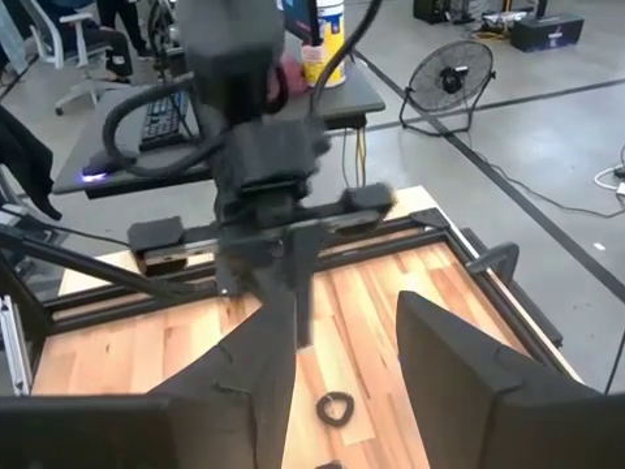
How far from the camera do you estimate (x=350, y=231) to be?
1.176ft

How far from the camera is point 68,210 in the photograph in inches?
96.26

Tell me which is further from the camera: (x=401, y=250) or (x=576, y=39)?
(x=576, y=39)

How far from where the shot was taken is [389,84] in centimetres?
361.3

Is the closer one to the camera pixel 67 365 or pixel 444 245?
pixel 67 365

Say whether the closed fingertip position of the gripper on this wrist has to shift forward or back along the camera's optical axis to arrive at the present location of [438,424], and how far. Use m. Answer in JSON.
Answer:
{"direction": "back", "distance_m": 0.028}

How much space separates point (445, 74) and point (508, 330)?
2456mm

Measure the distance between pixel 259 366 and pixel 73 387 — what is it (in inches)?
27.23

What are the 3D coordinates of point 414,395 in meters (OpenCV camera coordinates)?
(0.022, 0.035, 0.092)

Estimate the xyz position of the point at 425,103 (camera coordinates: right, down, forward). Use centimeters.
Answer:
(74.9, -87.0, 280.9)

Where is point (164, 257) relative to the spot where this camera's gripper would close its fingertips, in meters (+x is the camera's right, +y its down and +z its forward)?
(-0.104, -0.005, 0.160)

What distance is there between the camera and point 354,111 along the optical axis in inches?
37.36

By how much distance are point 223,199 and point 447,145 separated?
270.9cm

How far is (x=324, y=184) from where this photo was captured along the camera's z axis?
248.2cm

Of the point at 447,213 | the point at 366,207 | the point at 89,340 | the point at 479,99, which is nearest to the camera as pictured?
the point at 366,207

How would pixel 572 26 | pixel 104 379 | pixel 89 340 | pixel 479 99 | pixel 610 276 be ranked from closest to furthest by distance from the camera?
pixel 104 379, pixel 89 340, pixel 610 276, pixel 479 99, pixel 572 26

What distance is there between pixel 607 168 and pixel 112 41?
3.645m

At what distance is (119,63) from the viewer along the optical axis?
138.65 inches

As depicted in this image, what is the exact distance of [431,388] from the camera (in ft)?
0.274

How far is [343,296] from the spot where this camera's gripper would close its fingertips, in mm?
617

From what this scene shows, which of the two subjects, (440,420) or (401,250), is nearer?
(440,420)

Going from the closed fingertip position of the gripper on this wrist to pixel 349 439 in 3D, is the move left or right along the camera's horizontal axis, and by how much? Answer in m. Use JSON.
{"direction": "right", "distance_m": 0.038}

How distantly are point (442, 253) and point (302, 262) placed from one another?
0.557 m

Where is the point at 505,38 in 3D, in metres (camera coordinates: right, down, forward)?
(1.974, -2.000, 4.298)

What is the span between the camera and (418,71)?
8.829ft

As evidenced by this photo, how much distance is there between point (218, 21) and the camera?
240mm

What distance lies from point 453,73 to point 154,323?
8.577ft
